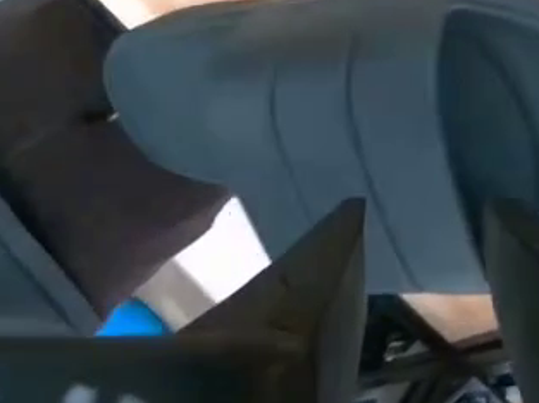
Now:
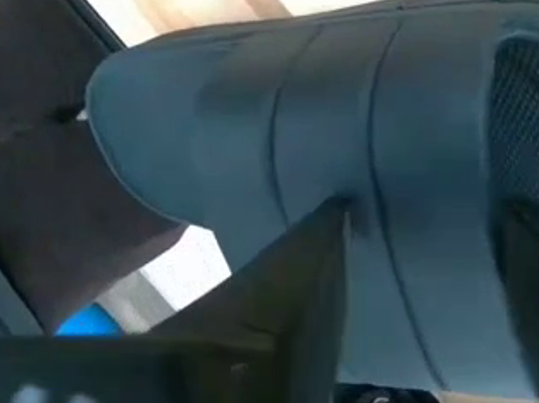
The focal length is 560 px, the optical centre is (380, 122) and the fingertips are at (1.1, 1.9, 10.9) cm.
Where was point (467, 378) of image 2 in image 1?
[437, 282]
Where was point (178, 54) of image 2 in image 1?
[180, 32]
